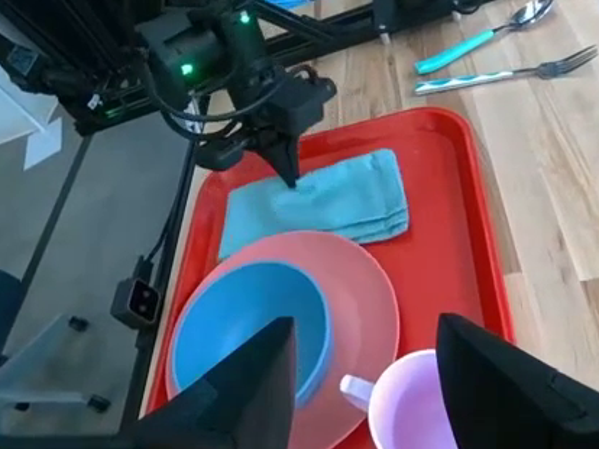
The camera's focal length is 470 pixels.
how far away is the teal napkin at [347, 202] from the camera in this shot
0.536 metres
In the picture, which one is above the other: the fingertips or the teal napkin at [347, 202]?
The teal napkin at [347, 202]
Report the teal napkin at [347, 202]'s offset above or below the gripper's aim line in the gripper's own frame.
Down by 0.078 metres
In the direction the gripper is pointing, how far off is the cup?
0.189 metres
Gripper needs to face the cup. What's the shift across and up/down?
Right by 0.048 metres; down by 0.168 metres
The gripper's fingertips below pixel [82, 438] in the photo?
No
